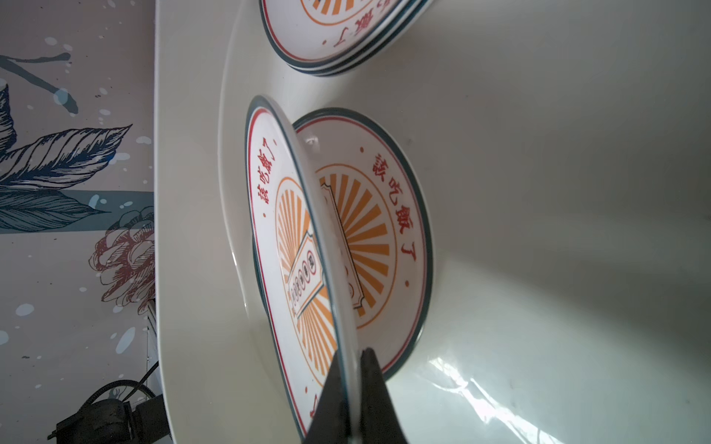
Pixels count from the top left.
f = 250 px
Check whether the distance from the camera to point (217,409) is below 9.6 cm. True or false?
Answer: false
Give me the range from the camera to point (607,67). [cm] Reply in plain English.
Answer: In this image, the depth of point (607,67) is roughly 8.8 cm.
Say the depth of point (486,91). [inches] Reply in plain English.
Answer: Point (486,91) is at a depth of 4.5 in.
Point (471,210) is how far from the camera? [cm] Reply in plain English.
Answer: Measured from the camera, point (471,210) is 12.3 cm away.
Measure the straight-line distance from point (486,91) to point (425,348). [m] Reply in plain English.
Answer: The distance separating point (486,91) and point (425,348) is roughly 0.130 m.
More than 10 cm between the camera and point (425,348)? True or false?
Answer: true
